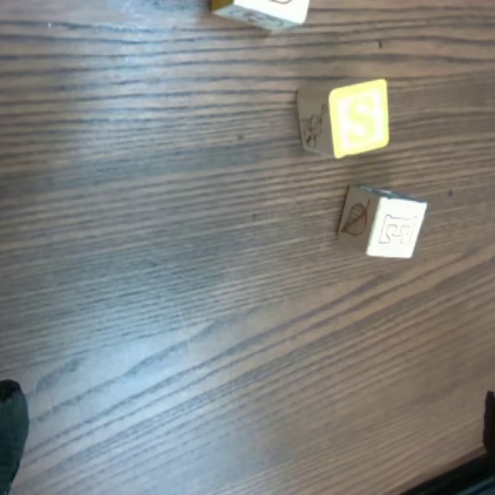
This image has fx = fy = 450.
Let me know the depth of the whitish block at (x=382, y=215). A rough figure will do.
9in.
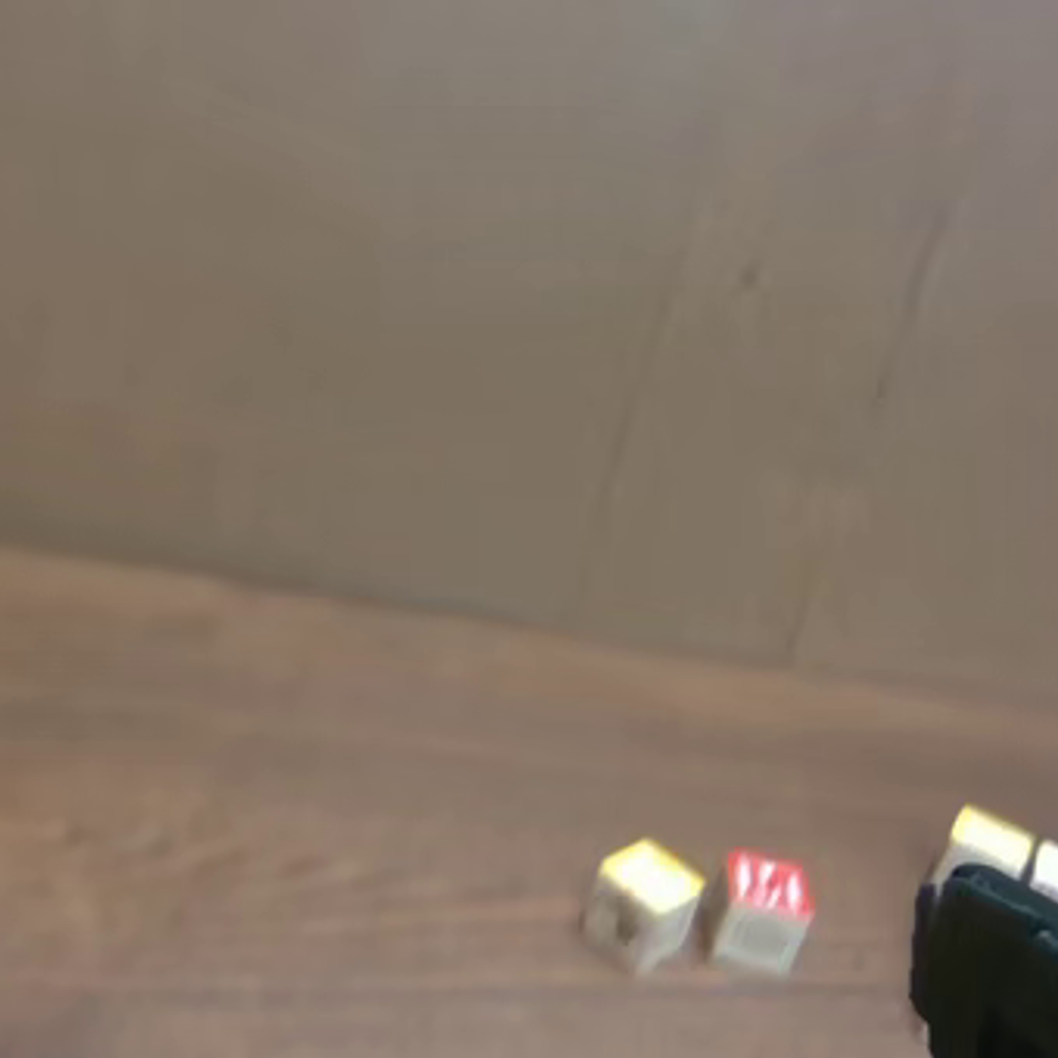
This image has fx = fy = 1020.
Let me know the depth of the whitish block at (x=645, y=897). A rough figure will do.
15in.
